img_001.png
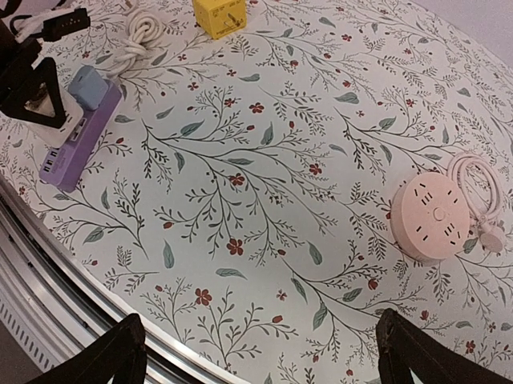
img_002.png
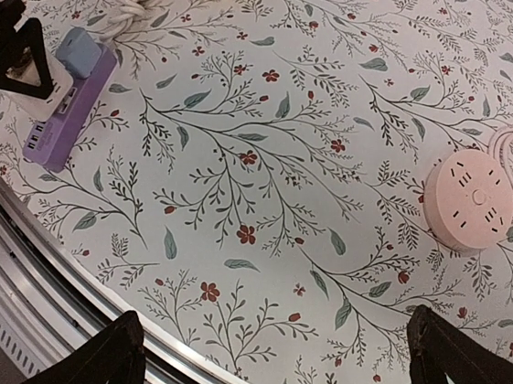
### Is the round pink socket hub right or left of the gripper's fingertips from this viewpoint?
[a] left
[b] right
b

